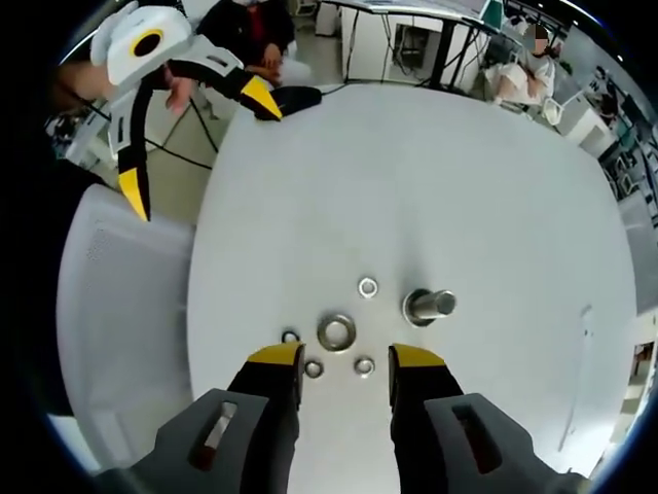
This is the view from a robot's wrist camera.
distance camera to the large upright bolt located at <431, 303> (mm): 141
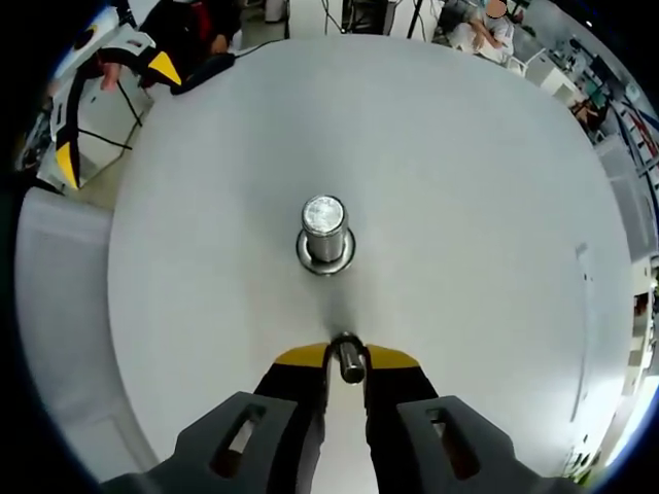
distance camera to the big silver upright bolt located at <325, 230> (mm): 83
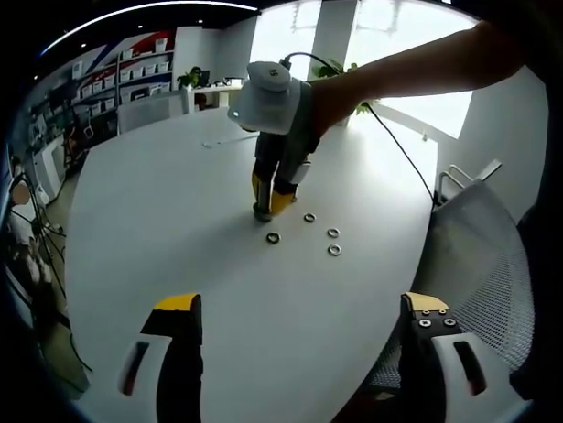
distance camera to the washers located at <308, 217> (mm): 320
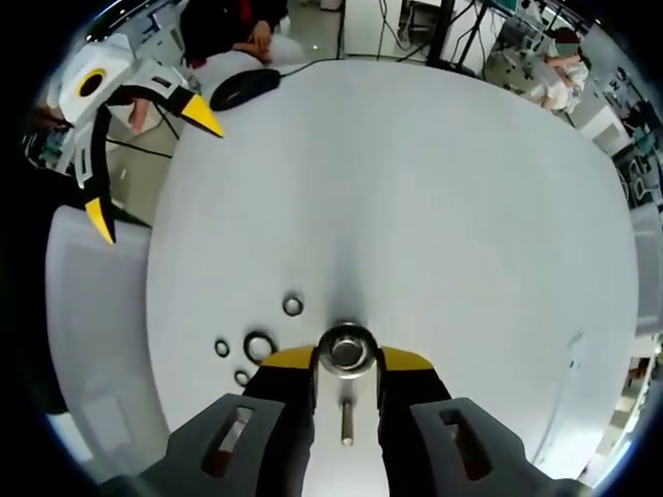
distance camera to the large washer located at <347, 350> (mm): 125
